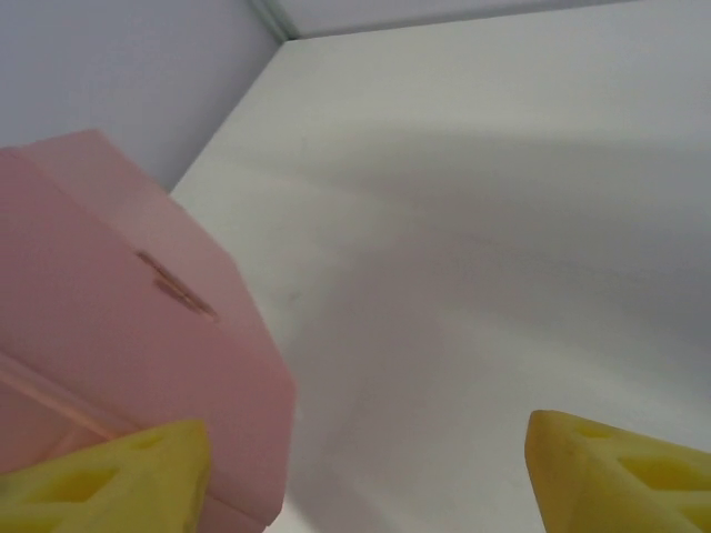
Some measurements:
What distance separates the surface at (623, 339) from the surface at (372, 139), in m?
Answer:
~0.321 m
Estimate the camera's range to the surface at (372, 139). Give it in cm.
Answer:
~47.8 cm
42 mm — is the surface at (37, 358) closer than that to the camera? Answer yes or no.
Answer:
no
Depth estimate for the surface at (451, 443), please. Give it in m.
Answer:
~0.278 m
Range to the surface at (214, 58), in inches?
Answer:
~26.9 in
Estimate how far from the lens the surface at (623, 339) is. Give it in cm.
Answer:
~25.7 cm
